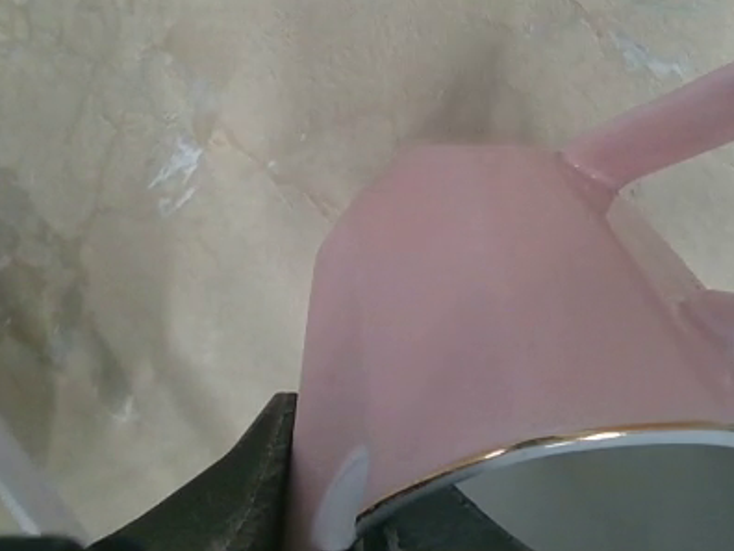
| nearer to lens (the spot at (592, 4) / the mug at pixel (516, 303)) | mug at pixel (516, 303) |
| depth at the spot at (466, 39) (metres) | 0.19 |
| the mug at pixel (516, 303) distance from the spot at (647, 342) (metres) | 0.02 |
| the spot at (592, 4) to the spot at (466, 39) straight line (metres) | 0.03 |
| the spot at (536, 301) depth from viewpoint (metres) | 0.10 |
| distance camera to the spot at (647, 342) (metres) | 0.09 |
